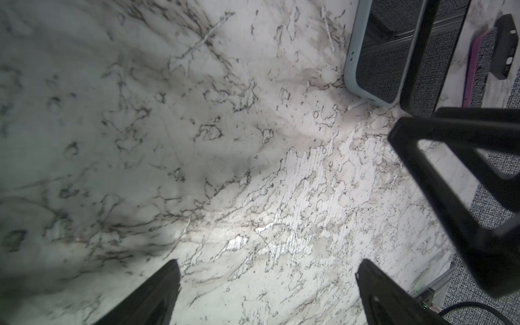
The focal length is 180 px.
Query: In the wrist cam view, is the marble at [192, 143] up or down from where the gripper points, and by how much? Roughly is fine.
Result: Up: 5cm
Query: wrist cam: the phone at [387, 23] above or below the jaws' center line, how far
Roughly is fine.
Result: Up: 12cm
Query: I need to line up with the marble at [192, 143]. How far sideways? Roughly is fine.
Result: Left: 4cm
